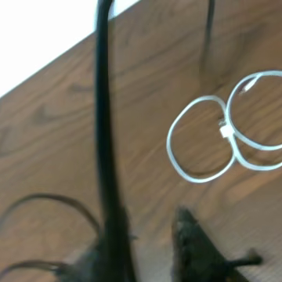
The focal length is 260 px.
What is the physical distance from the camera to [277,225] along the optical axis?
31.0 centimetres

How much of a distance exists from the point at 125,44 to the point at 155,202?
0.845ft

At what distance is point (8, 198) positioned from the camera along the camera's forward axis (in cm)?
41.5

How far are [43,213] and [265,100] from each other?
364mm

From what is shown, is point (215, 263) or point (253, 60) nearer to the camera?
point (215, 263)

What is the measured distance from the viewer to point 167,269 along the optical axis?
1.092ft

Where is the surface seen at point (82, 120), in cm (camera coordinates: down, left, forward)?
(-3.3, 9.3, 41.0)

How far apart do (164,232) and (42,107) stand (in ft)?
0.929

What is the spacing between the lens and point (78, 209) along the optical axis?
0.381 meters

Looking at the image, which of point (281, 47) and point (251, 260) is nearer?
point (251, 260)

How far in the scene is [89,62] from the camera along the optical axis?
0.430 metres

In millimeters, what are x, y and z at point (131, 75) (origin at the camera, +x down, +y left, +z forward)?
(-104, 14, 403)

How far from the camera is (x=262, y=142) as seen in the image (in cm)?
33.2

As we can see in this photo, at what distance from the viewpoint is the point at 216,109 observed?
0.357 m

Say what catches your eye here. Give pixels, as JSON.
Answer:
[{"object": "white cable", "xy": [242, 128]}, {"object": "blurred black cable", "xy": [103, 117]}]

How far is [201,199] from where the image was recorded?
13.35 inches

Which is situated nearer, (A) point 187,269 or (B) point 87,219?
(A) point 187,269

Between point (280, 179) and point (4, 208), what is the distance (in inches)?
16.23
